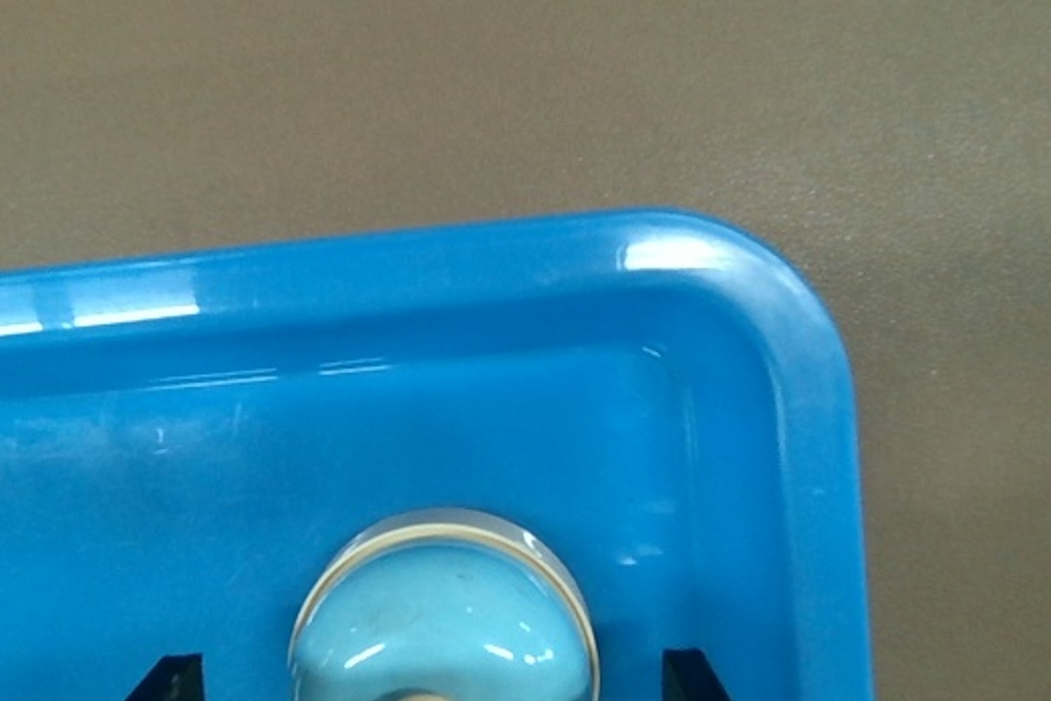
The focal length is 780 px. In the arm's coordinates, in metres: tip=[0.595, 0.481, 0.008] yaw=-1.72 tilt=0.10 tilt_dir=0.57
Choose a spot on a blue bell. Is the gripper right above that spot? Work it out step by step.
Blue bell: pixel (441, 679)
Going straight down, the gripper lands at: (432, 665)
Gap right in the image ≈ 0.006 m
Gap up in the image ≈ 0.010 m
Image right, in the arm's axes = (cos(yaw), sin(yaw)) = (cos(-1.72), sin(-1.72)) = (-0.149, -0.989)
Image up, in the arm's axes = (-sin(yaw), cos(yaw)) = (0.989, -0.149)
Move = gap right × image right + gap up × image up = 0.006 × (-0.149, -0.989) + 0.010 × (0.989, -0.149) = (0.009, -0.007) m
New position = tip + move = (0.595, 0.481) + (0.009, -0.007) = (0.604, 0.474) m
Distance to move = √(0.009² + (-0.007)²) = 0.011 m
Lined up (within 0.02 m)? 0.011 < 0.02, so yes
